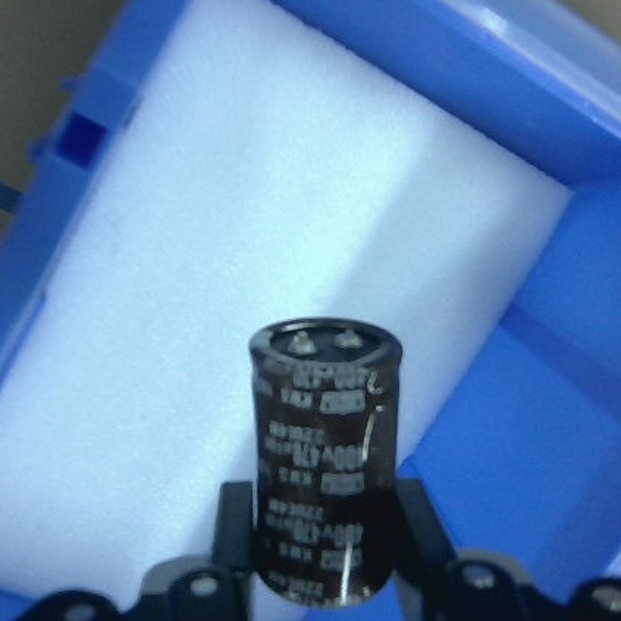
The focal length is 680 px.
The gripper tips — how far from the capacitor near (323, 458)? I'd put it at 3.8 cm.
